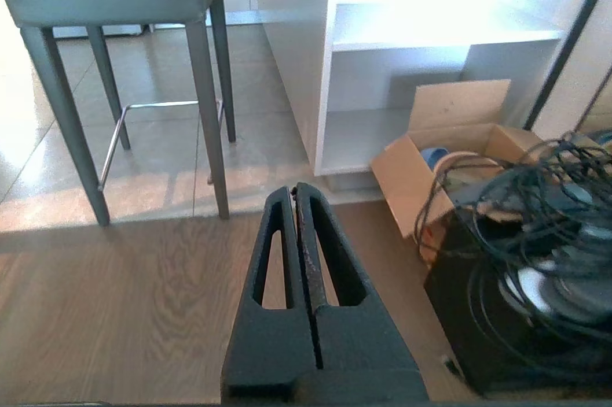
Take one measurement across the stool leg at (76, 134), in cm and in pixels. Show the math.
Real span ≈ 48.2 cm
Endpoints: (34, 27), (108, 213)
Apparent span = √((108 − 34)² + (213 − 27)²) = 200 px
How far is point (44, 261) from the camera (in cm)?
96.1
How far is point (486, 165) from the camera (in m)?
0.930
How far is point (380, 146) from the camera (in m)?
1.103
